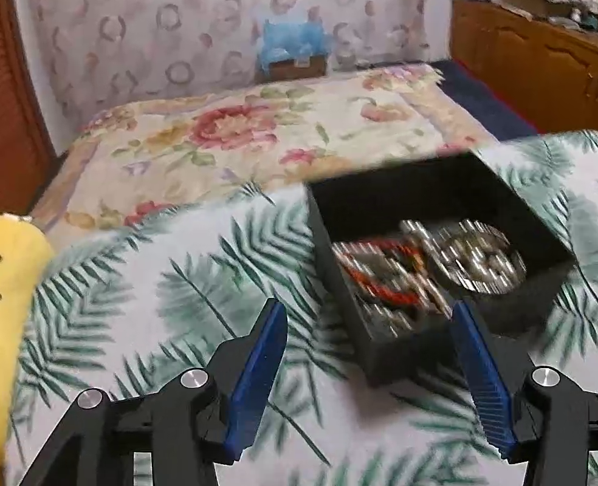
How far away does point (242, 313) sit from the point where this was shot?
approximately 9.6 inches

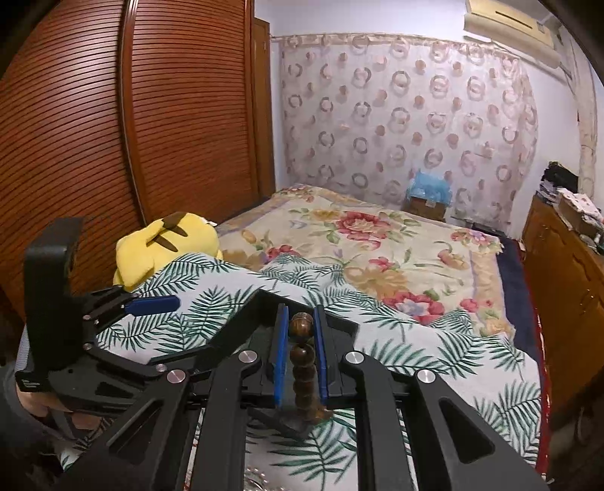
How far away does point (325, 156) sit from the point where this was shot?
approximately 78.4 inches

